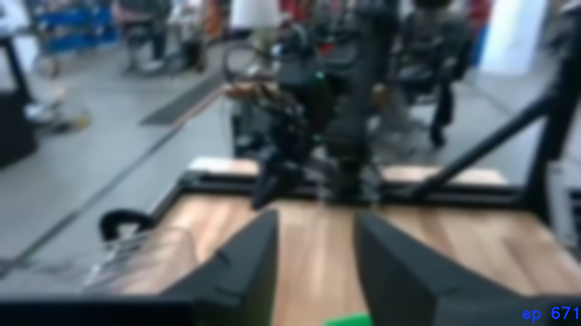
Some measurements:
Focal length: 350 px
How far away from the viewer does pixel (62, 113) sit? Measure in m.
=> 3.66 meters
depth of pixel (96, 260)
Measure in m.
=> 0.57 meters
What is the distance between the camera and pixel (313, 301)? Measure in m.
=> 0.50 meters
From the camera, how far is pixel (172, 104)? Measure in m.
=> 4.10 meters
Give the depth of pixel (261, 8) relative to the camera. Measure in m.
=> 1.65 meters
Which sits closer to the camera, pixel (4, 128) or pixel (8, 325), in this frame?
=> pixel (8, 325)
